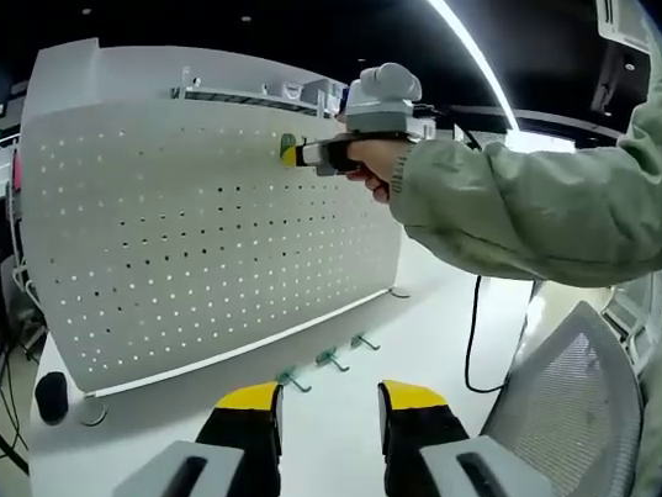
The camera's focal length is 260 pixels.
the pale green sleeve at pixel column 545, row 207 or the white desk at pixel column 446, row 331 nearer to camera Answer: pale green sleeve
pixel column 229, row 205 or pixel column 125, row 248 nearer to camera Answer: pixel column 125, row 248
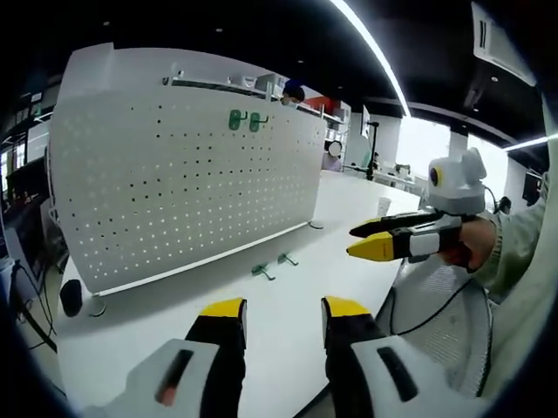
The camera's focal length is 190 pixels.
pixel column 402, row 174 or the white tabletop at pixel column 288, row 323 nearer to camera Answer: white tabletop at pixel column 288, row 323
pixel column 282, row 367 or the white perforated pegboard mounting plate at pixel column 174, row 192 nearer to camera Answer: pixel column 282, row 367
